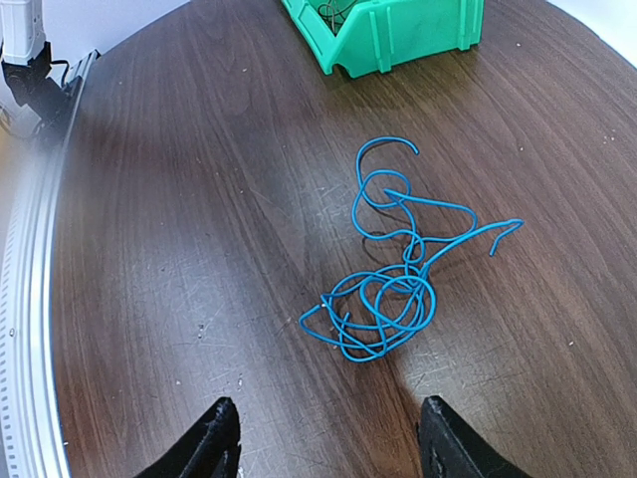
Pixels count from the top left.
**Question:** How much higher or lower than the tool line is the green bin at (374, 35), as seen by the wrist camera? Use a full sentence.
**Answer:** In the wrist view, the vertical jog that puts the tool tip in line with the green bin at (374, 35) is 0.143 m up.

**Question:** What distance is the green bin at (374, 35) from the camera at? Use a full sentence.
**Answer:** The green bin at (374, 35) is at a depth of 0.248 m.

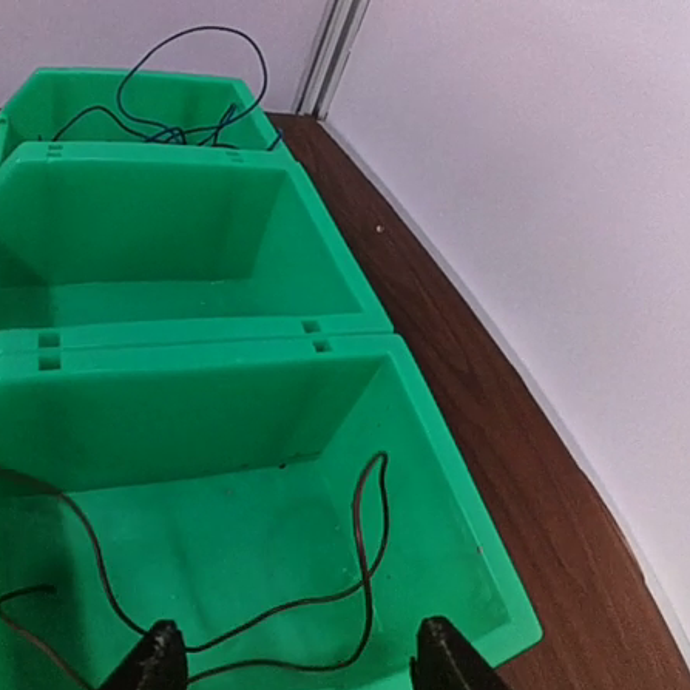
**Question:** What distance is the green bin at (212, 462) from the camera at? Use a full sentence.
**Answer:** The green bin at (212, 462) is at a depth of 0.213 m.

